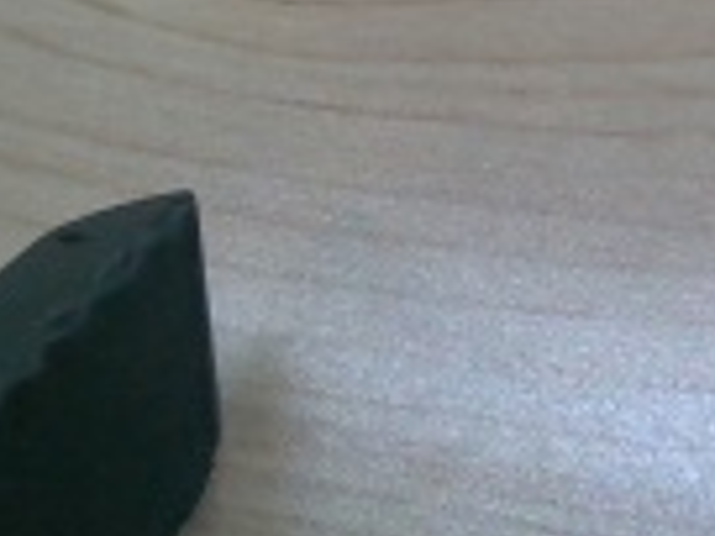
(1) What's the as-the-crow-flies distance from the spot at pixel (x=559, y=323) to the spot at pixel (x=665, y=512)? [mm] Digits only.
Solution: 20
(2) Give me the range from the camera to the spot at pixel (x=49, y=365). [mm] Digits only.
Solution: 71
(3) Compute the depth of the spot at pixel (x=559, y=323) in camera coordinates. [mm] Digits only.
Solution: 105
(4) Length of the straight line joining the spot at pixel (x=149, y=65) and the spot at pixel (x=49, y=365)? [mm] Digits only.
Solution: 60
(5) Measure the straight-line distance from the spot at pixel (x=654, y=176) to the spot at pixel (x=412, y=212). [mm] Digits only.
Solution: 24
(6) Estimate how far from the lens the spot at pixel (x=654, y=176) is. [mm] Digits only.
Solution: 109
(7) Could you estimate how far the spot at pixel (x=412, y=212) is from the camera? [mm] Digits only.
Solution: 113
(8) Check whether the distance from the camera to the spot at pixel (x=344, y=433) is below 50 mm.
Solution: No
